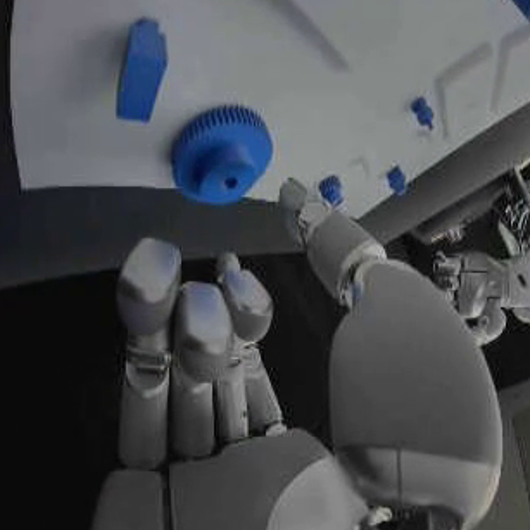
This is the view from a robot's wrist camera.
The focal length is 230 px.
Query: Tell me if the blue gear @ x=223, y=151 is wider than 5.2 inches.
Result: nope
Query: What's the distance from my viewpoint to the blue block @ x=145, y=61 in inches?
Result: 1.9 inches
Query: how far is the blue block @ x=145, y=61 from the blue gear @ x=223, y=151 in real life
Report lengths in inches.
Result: 2.6 inches
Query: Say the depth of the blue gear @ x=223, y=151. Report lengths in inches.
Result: 4.4 inches
